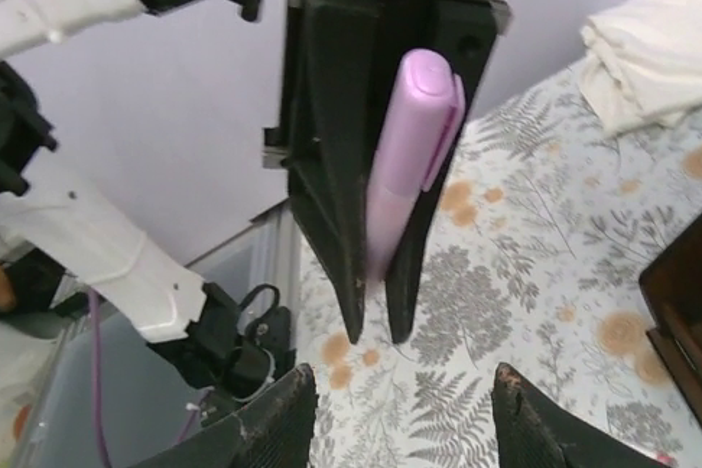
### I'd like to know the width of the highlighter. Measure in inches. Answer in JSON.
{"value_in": 0.8}

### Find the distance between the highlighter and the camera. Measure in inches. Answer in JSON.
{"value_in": 6.6}

